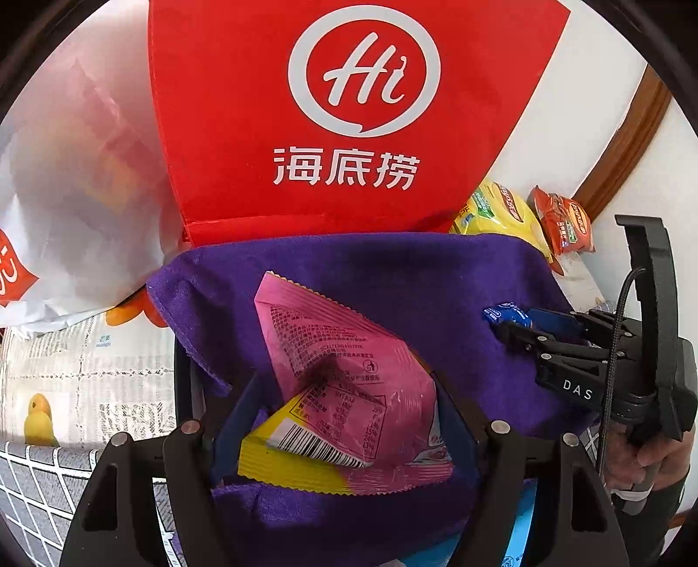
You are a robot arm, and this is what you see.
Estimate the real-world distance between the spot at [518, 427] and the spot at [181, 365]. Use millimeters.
About 240 millimeters.
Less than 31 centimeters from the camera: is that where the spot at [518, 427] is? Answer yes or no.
yes
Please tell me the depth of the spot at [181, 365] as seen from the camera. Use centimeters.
Around 12.7 centimeters.
